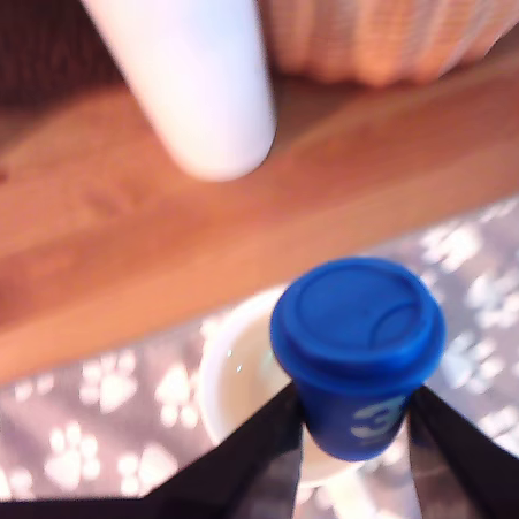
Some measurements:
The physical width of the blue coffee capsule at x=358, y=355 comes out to 3 cm.
